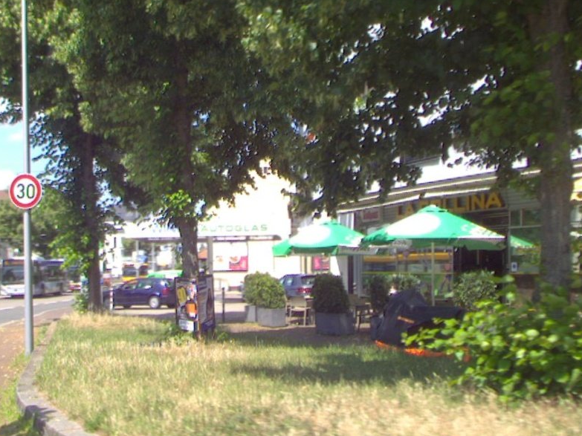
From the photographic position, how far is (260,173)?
45.7 feet

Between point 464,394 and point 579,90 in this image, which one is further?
point 579,90

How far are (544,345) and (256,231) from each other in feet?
111

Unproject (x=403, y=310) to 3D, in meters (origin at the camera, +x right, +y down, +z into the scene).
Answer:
(1.72, 1.40, 11.65)

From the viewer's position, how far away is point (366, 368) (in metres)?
9.25

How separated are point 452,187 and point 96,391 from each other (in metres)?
15.0

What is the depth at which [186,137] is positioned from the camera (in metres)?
12.4

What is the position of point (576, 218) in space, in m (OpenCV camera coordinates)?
(2.56, 0.03, 7.12)

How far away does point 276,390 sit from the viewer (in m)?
7.32

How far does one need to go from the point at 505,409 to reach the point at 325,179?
3.29 m

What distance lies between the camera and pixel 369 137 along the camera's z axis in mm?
8506

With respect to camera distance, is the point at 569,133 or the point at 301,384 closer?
the point at 569,133

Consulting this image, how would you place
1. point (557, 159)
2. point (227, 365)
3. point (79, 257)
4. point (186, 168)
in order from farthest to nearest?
point (79, 257)
point (186, 168)
point (227, 365)
point (557, 159)

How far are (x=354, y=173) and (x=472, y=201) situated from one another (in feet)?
43.1

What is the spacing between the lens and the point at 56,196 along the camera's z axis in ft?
65.4

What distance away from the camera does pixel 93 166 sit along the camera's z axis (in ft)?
68.3

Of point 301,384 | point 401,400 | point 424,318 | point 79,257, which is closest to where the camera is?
point 401,400

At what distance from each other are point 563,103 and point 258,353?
5.85m

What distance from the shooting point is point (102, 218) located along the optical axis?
2128cm

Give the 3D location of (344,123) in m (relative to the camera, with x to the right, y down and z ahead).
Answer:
(0.55, -0.99, 8.29)

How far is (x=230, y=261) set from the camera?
225ft

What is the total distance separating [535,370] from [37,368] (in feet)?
20.4
